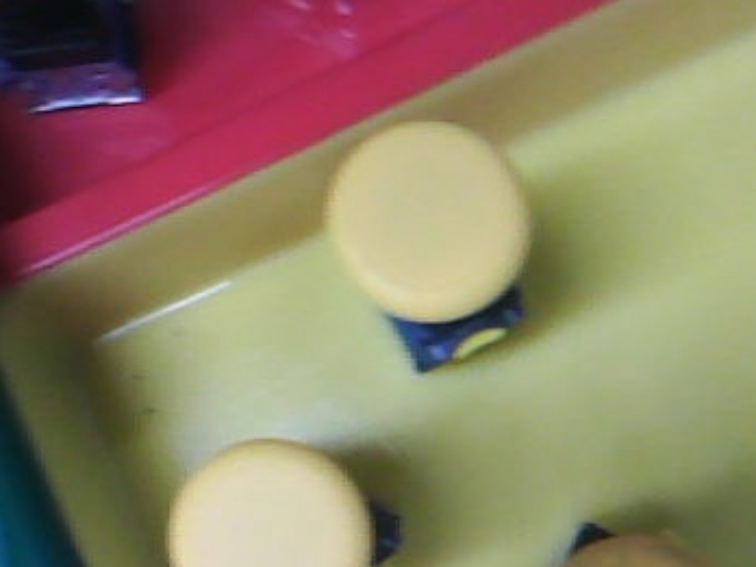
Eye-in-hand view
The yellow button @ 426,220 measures 3.6 cm across.
